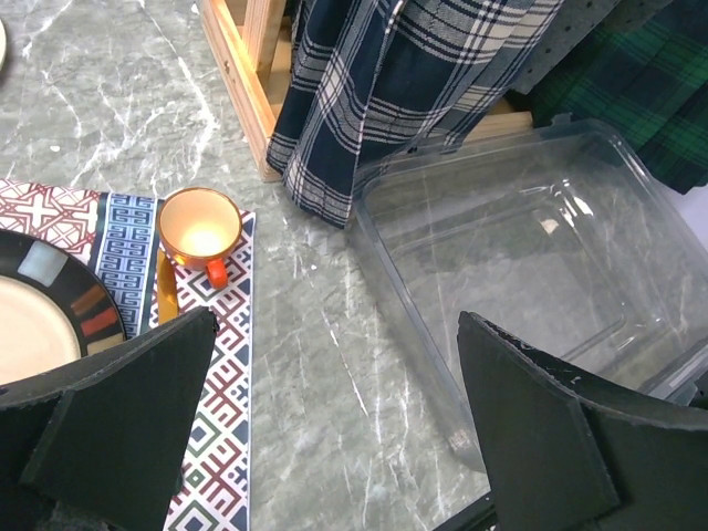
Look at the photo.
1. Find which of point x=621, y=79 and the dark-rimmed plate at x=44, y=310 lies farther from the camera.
point x=621, y=79
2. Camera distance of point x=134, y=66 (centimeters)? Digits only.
45.3
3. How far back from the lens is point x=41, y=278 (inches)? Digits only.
12.7
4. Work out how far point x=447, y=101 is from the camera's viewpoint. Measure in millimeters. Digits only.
295
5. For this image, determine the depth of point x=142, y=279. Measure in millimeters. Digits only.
363
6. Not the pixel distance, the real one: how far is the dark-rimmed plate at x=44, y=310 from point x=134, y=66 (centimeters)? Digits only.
27.9
